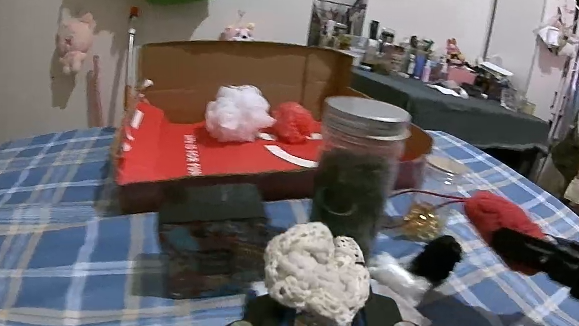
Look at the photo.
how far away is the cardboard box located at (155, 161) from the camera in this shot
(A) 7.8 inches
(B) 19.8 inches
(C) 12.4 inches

C

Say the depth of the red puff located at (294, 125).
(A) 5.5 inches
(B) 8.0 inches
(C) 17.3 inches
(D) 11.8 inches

C

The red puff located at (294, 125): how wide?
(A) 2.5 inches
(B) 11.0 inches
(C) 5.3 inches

A

